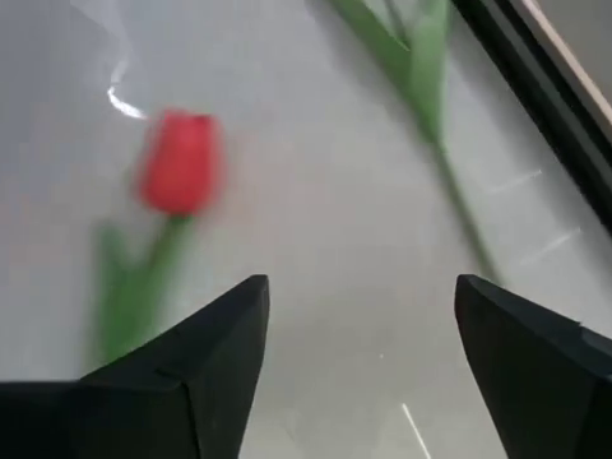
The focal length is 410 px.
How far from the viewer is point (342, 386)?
0.183 m

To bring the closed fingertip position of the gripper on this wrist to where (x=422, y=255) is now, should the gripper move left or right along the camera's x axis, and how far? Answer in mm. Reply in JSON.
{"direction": "right", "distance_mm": 38}

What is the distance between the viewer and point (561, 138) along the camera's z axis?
7.82 inches

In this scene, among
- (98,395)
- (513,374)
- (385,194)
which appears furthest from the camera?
(385,194)

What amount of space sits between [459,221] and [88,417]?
7.37 inches

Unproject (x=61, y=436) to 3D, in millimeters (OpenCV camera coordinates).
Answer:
(-20, 17, 35)

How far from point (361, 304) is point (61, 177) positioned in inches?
6.36

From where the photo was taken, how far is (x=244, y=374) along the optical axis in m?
0.084

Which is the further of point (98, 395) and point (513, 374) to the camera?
point (513, 374)

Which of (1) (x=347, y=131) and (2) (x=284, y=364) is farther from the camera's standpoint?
(1) (x=347, y=131)

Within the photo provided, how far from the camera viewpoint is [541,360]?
0.228 ft

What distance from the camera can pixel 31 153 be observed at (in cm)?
21.8

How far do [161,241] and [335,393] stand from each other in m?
0.107

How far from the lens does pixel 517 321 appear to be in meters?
0.076

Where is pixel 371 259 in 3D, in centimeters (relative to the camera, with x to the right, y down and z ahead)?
(3.2, 1.4, 19.6)

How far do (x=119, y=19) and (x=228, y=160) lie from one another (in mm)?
107

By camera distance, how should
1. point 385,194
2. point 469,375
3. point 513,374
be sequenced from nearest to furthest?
point 513,374, point 469,375, point 385,194

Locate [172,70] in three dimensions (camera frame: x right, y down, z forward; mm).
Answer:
(-71, -85, 226)

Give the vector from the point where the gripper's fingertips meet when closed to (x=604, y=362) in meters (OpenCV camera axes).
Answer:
(0.028, 0.003, -0.048)

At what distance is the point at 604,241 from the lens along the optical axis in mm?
191

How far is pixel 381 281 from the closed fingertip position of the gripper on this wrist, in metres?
0.087

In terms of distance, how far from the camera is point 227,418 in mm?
75

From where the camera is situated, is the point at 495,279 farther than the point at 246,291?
Yes

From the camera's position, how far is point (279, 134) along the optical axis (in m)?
0.214

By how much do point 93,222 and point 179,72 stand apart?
90 millimetres

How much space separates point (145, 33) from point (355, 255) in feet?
0.551

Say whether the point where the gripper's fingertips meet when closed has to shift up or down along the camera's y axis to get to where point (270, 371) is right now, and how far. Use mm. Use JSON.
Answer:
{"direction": "down", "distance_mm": 46}
